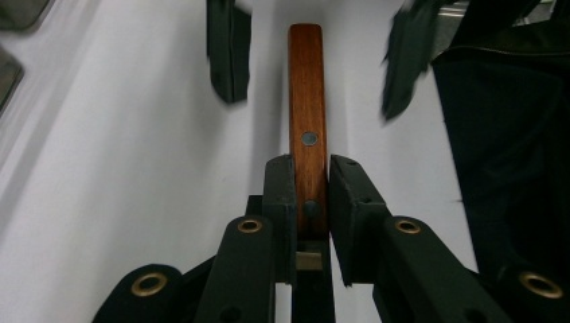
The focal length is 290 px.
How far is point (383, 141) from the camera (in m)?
0.172
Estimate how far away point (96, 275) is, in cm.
13.7
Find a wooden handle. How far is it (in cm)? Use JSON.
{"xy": [307, 124], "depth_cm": 10.1}
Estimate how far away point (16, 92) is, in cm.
17.4
